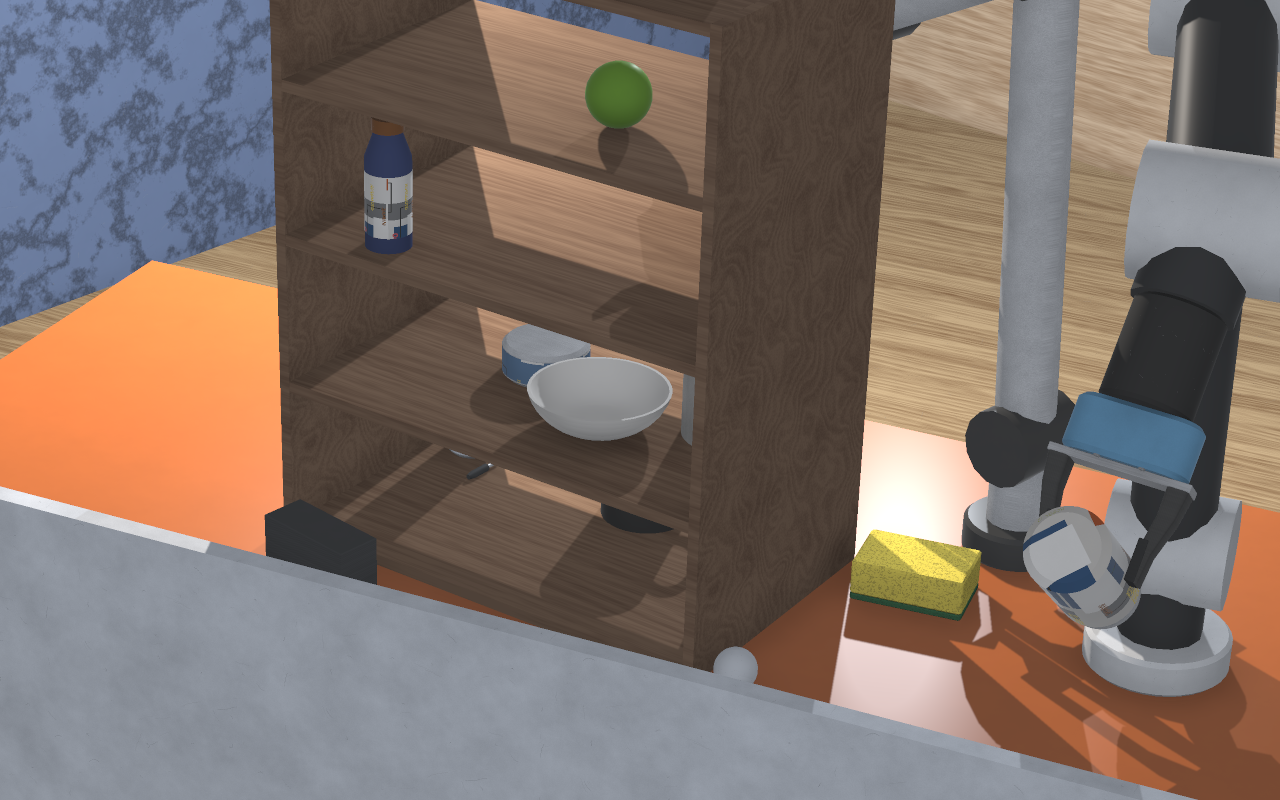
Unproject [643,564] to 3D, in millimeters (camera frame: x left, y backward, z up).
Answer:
(-3, -2768, -157)

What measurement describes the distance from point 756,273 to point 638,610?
0.382m

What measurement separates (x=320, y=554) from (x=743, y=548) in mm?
401

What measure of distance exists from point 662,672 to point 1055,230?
0.625 meters

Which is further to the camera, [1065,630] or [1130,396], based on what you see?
[1065,630]

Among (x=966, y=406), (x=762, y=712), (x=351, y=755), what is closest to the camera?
(x=762, y=712)

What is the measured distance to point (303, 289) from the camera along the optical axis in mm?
2730

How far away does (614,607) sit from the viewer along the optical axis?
2.694 metres

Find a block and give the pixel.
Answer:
[320, 542]

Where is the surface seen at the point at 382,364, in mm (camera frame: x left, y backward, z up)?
(249, -2792, 34)

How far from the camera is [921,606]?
2720mm

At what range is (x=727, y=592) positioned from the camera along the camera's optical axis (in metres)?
2.604

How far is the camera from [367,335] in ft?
9.311

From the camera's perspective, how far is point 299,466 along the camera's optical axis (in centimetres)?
280.3

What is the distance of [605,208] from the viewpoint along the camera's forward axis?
276.3cm

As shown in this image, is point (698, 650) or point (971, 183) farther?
point (971, 183)

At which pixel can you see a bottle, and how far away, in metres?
[388,190], 2.623 metres

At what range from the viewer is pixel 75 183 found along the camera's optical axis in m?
5.257

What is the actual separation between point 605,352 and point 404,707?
510 millimetres
